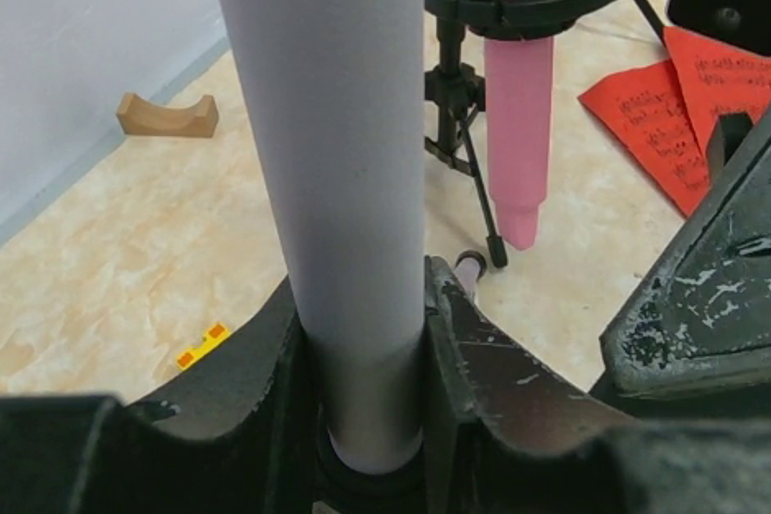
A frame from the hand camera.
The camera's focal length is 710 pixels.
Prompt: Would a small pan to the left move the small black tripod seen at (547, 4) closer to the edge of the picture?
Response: yes

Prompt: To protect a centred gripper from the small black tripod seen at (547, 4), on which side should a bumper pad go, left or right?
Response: right

